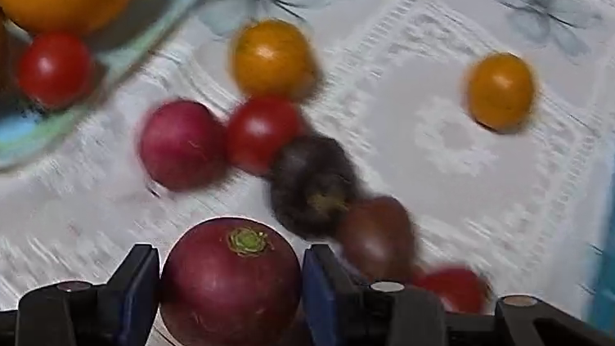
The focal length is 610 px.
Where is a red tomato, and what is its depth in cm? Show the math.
Location: (265, 132)
Endpoints: (230, 162), (289, 101)
Apparent span = √((289 − 230)² + (162 − 101)²) = 85 px
True span ≈ 3.5 cm
Distance from the camera = focal length × true span ÷ apparent span = 610 × 3.5 ÷ 85 = 25.1 cm
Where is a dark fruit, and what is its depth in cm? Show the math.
Location: (312, 186)
Endpoints: (273, 158), (346, 209)
Apparent span = √((346 − 273)² + (209 − 158)²) = 89 px
True span ≈ 3.5 cm
Distance from the camera = focal length × true span ÷ apparent span = 610 × 3.5 ÷ 89 = 24.0 cm
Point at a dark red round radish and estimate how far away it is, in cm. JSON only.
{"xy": [231, 285], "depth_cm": 13.9}
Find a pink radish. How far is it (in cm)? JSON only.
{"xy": [183, 145], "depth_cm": 23.3}
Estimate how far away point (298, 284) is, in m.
0.15
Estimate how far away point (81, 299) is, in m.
0.10
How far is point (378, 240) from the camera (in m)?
0.22
